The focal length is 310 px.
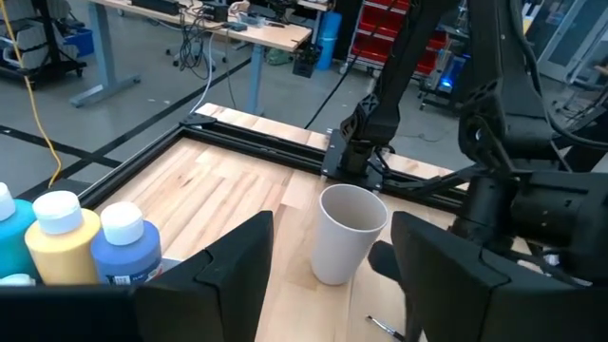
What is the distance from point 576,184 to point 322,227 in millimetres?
234

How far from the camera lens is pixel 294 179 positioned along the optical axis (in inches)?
23.68

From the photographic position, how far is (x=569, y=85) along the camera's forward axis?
432.3cm

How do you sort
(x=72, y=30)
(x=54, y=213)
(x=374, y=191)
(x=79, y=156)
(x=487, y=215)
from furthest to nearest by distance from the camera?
(x=72, y=30) → (x=79, y=156) → (x=374, y=191) → (x=487, y=215) → (x=54, y=213)

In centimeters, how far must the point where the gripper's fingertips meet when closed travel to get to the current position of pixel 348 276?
32.0

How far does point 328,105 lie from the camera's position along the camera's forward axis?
3.186m

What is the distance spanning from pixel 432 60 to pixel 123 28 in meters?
3.951

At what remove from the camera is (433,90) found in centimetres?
391.2

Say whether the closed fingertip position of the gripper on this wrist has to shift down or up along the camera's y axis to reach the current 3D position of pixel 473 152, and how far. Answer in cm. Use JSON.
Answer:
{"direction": "up", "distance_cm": 4.0}

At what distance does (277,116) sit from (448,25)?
257.1 centimetres

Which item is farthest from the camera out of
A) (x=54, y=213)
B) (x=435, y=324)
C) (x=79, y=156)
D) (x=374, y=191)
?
(x=79, y=156)

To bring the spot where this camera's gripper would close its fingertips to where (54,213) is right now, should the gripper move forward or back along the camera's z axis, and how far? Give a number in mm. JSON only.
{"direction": "forward", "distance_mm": 115}

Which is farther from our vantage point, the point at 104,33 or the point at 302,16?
the point at 302,16

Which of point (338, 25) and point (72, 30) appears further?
point (338, 25)

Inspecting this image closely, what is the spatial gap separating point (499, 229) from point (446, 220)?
31.9 centimetres

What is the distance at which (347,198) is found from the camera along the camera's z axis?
405mm

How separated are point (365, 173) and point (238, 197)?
0.834 feet

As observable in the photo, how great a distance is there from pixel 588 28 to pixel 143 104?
5.541 metres

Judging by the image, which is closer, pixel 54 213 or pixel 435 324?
pixel 435 324

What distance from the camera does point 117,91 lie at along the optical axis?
2.504 metres

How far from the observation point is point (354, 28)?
13.082 feet

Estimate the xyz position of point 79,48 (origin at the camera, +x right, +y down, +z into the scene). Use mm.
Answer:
(-1987, -1091, 2659)

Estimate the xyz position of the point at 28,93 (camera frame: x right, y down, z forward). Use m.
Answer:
(-2.000, -0.576, 2.186)

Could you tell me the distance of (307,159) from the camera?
645 millimetres

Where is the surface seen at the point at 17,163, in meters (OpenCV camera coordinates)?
(-1.543, -0.053, 1.625)

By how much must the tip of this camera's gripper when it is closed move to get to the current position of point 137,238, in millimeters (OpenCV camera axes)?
(-143, 32, 131)

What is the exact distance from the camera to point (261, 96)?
3.035 meters
